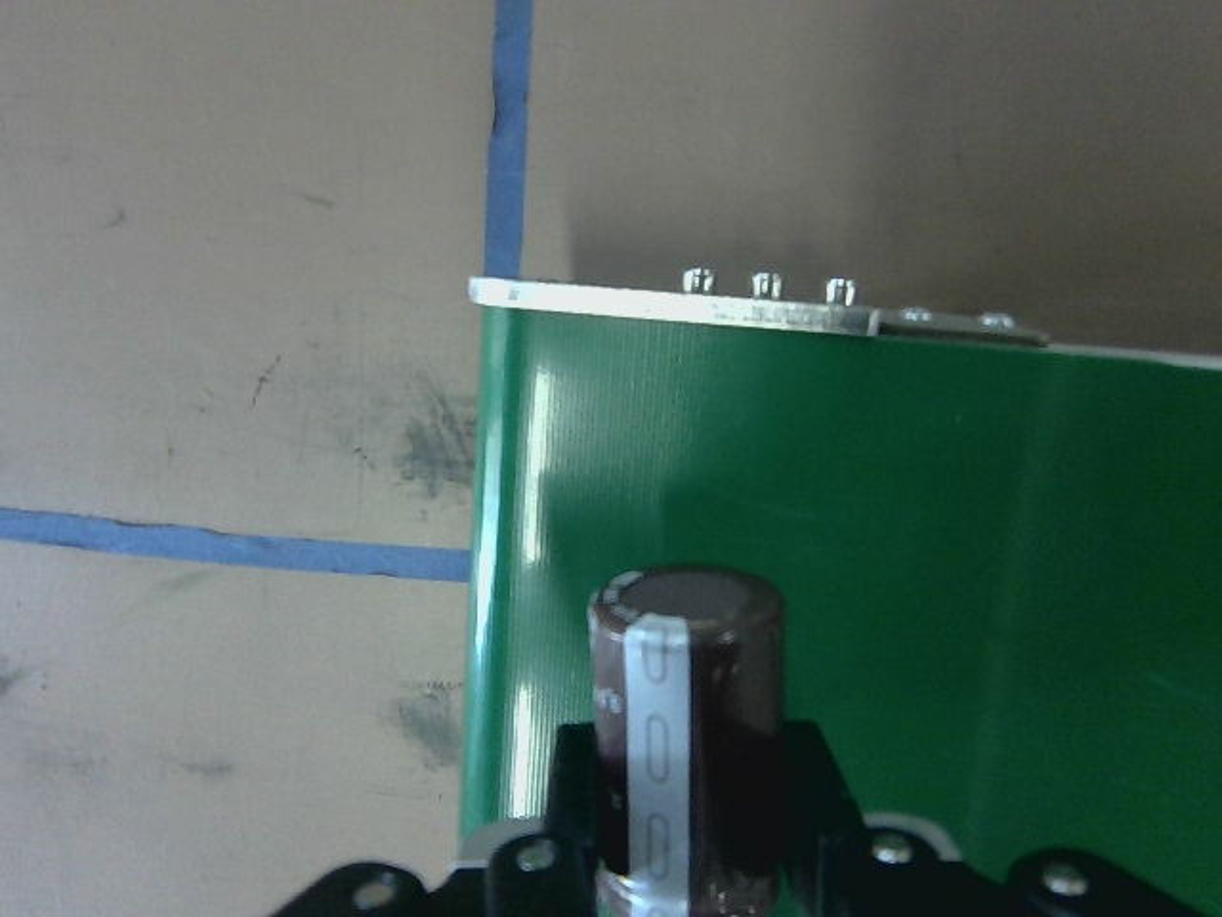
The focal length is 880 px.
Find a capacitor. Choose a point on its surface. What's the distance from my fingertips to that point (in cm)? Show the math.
Where the fingertips would meet: at (684, 778), depth ≈ 16.0 cm
Capacitor: at (684, 639), depth ≈ 13.2 cm
Ahead = object depth − fingertip depth = 13.2 − 16.0 = -2.8 cm
Right of the fingertips ≈ -0.2 cm
Down from the fingertips ≈ -3.1 cm
Total distance = √(ahead² + right² + down²) = √((-2.8)² + (-0.2)² + (-3.1)²) = 4.2 cm
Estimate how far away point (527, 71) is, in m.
0.236
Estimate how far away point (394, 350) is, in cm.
25.4
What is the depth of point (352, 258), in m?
0.250
